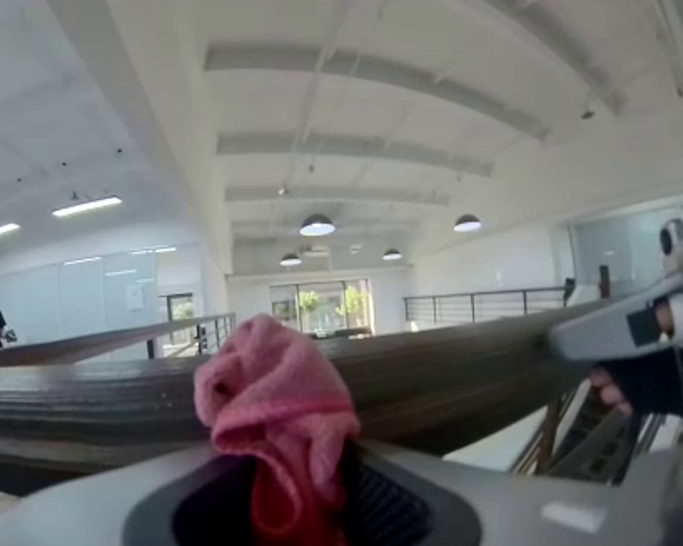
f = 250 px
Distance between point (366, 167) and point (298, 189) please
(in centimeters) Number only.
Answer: 146
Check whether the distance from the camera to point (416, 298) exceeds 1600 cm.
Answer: no
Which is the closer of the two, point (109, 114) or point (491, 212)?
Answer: point (109, 114)
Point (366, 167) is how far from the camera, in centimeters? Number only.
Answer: 491
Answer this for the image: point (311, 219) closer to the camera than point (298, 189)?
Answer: yes
